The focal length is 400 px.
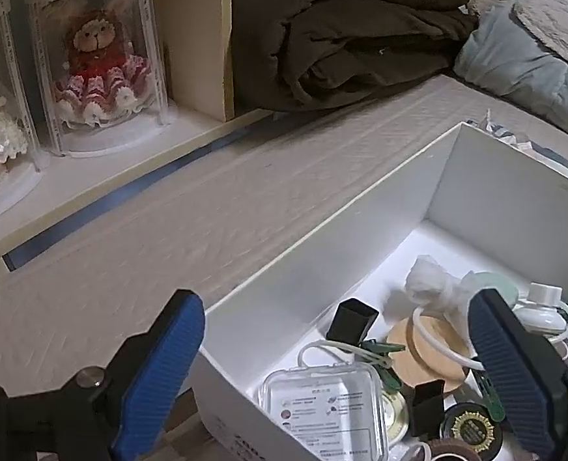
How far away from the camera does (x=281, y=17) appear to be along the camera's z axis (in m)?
0.397

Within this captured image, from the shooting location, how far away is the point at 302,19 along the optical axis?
0.408 m

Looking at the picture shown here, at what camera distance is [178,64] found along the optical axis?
0.506m

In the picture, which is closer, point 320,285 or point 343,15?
point 320,285

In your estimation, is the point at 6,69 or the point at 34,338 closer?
the point at 34,338

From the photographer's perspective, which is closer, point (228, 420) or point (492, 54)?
point (228, 420)

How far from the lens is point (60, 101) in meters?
0.414

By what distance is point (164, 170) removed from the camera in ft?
1.537

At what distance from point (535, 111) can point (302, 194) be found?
0.588m

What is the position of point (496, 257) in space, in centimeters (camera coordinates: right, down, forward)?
(20.9, 3.1, 35.8)

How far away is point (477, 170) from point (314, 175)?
0.193 metres

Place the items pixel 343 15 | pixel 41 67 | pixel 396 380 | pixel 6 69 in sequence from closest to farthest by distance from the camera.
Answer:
pixel 396 380, pixel 6 69, pixel 41 67, pixel 343 15

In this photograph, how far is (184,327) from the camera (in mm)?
103

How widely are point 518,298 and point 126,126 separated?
0.465m

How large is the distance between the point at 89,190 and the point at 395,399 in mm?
354

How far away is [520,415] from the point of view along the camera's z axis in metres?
0.071

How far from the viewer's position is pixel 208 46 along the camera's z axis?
1.479ft

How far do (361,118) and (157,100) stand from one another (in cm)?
30.7

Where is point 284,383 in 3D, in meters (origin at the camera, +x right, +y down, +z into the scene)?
(-0.002, 0.098, 0.245)

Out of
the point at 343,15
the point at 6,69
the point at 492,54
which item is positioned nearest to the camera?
the point at 6,69

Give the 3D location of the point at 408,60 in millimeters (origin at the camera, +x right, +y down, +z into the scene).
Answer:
(205, -284, 604)

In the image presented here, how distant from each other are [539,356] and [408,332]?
208mm

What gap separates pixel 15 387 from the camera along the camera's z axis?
9.64 inches
